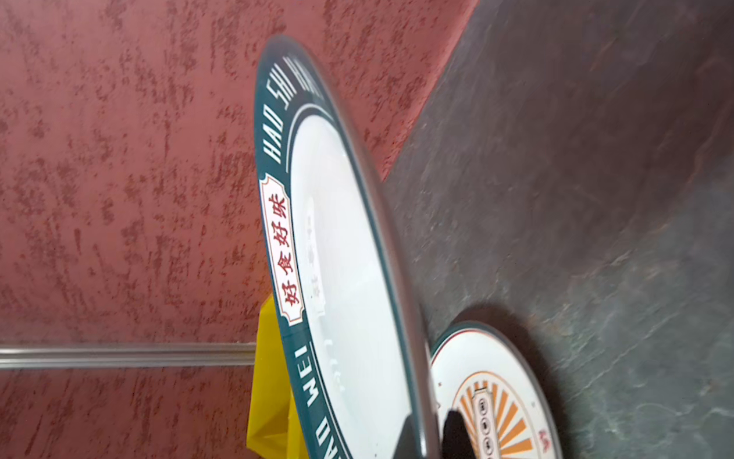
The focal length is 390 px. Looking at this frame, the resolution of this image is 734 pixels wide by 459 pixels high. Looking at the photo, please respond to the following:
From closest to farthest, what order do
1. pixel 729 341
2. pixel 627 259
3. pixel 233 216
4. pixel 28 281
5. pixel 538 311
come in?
pixel 729 341 < pixel 627 259 < pixel 538 311 < pixel 233 216 < pixel 28 281

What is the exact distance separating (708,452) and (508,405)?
0.427 ft

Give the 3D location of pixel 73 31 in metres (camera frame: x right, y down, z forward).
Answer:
(-0.278, -0.180, 0.420)

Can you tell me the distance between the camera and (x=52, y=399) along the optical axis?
2.820ft

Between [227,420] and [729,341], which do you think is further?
[227,420]

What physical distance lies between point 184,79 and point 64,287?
0.475 meters

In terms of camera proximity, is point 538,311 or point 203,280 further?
point 203,280

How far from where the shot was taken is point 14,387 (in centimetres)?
85.5

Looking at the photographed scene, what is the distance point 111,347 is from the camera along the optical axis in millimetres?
918

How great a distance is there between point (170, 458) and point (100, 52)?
0.736m

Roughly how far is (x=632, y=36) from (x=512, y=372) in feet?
0.733

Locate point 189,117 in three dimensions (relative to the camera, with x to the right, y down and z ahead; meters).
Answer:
(-0.208, -0.127, 0.506)

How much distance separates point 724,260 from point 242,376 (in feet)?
3.261

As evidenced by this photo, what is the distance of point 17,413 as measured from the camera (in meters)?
0.833

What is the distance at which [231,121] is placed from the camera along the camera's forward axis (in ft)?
1.689

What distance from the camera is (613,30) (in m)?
0.231

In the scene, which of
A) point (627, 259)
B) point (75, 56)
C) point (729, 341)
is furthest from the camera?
point (75, 56)

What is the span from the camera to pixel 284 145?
180 millimetres

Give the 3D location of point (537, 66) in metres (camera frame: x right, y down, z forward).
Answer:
(0.139, -0.124, 0.296)

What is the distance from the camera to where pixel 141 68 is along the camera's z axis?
45.3cm

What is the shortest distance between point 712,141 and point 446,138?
10.51 inches

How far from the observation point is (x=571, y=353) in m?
0.237
